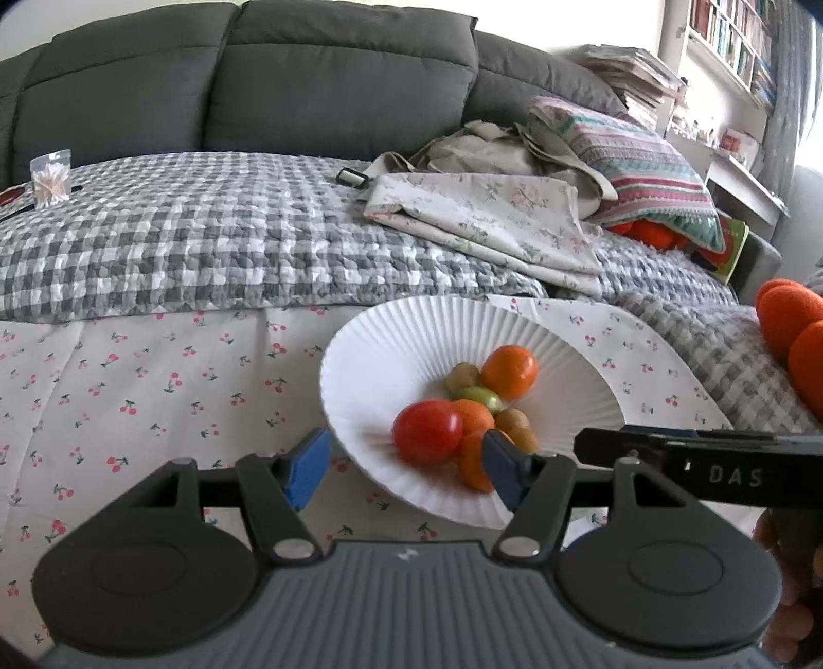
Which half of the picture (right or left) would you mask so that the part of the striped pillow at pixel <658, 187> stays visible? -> left
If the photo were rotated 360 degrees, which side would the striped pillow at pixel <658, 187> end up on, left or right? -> right
